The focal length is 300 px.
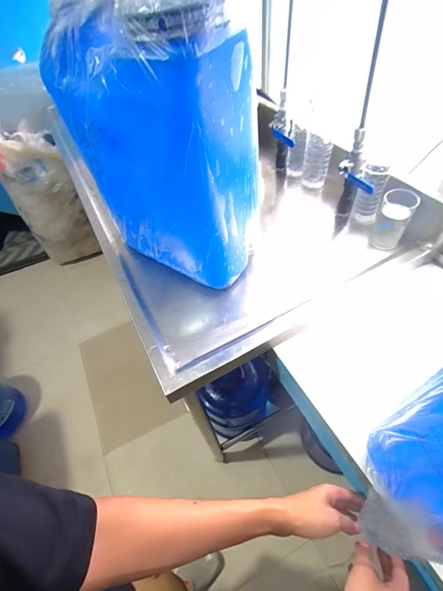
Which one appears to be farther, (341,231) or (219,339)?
(341,231)

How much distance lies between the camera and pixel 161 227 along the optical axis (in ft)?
1.77

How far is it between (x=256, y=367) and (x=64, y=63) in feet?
3.00

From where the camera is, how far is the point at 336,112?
0.71 meters

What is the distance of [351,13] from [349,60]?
0.07 metres

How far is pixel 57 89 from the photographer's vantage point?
1.513 ft

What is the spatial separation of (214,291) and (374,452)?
14.81 inches

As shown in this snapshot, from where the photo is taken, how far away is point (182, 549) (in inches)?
12.62

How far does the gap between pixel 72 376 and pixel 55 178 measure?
1.21 metres

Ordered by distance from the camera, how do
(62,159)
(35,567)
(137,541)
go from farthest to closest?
(62,159) → (137,541) → (35,567)

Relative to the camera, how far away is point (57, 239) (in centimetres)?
164.6

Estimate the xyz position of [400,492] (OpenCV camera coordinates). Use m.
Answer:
(0.211, 0.233, 0.355)

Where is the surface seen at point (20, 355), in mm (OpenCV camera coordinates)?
(-1158, 345, 1730)

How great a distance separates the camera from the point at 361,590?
13.49 inches

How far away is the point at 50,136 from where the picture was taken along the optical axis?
1431mm

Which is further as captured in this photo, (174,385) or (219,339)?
(219,339)

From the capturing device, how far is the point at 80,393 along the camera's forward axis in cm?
199.3

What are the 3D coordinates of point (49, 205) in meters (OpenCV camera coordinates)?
(-0.849, -0.442, 1.492)

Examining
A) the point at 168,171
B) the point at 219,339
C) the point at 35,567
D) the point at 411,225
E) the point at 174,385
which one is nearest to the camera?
the point at 35,567

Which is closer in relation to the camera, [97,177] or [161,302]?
[97,177]

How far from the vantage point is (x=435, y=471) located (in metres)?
0.29

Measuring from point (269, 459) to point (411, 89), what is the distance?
1213mm

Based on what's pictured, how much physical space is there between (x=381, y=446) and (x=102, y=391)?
2.00 meters
